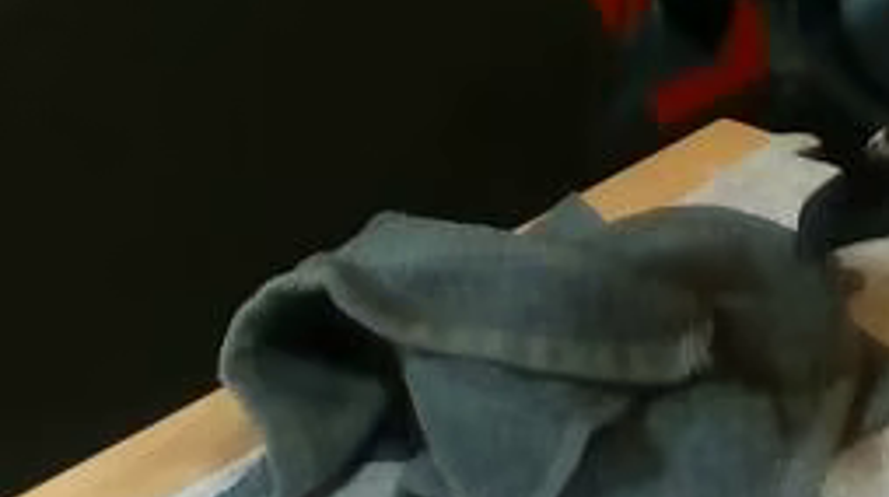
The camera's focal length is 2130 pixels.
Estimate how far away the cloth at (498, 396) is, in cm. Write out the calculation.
True size ~ 21.5 cm
Endpoints: (220, 361), (842, 440)
Size in pixels = sqrt((842 - 220)**2 + (440 - 361)**2) = 627 px
Depth = focal length * true size / size in pixels = 2130 * 21.5 / 627 = 73.0 cm
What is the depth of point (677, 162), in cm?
95.4
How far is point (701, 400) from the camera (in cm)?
74.0
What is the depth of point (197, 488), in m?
0.770
